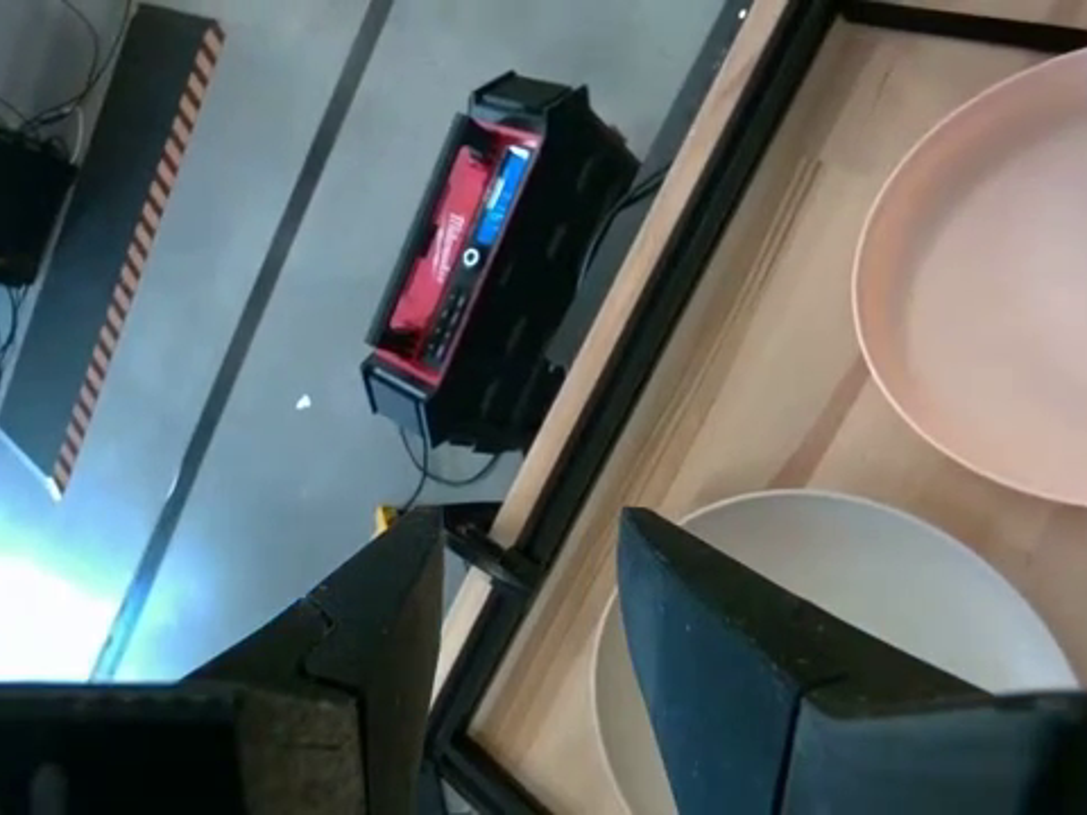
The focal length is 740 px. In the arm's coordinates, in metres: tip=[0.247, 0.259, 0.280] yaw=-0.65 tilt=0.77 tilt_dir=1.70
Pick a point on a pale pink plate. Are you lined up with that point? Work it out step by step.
Pale pink plate: at (1024, 252)
Where the gripper would land if lowered vertically: (845, 539)
Offset right in the picture ~ 0.082 m
Offset up in the picture ~ 0.123 m
Picture right, in the arm's axes = (cos(yaw), sin(yaw)) = (cos(-0.65), sin(-0.65)) = (0.796, -0.605)
Picture up, in the arm's axes = (-sin(yaw), cos(yaw)) = (0.605, 0.796)
Move = offset right * picture right + offset up * picture up = 0.082 * (0.796, -0.605) + 0.123 * (0.605, 0.796) = (0.140, 0.048) m
New position = tip + move = (0.247, 0.259) + (0.140, 0.048) = (0.387, 0.307) m
Length of the move = sqrt(0.140**2 + 0.048**2) = 0.148 m
Lined up (within 0.02 m)? 0.148 >= 0.02, so no
